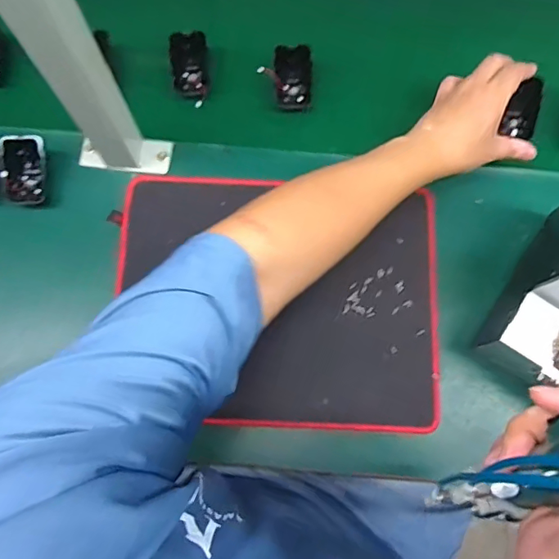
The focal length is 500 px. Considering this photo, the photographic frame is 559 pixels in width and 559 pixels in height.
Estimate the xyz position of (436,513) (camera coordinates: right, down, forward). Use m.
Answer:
(0.195, 0.291, 0.613)

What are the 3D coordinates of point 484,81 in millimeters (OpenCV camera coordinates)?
(205, -196, 504)

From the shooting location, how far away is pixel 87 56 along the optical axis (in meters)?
0.43

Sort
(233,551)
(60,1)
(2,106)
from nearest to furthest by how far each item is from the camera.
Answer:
1. (233,551)
2. (60,1)
3. (2,106)

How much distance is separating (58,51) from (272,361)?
326mm

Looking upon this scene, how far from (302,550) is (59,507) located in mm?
179

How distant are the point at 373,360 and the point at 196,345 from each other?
247mm

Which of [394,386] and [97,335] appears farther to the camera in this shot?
[394,386]

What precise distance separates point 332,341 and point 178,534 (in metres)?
0.28

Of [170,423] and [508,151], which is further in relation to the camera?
[508,151]

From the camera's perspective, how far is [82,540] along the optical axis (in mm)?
223

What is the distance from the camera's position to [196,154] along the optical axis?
0.59 m

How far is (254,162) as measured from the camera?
0.62 meters

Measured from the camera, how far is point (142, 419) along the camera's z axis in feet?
0.92

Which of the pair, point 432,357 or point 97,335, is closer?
point 97,335

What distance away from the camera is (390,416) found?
0.51 metres

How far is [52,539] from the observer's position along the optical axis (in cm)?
21.5

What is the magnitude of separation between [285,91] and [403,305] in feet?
0.94

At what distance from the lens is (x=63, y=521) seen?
223 millimetres

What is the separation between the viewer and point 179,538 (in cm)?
27.5

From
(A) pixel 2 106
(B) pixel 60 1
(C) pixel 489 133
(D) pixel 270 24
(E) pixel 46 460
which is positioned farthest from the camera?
(D) pixel 270 24

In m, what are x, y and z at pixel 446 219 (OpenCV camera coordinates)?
(0.188, -0.066, 0.566)

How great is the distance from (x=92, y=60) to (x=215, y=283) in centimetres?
23.8
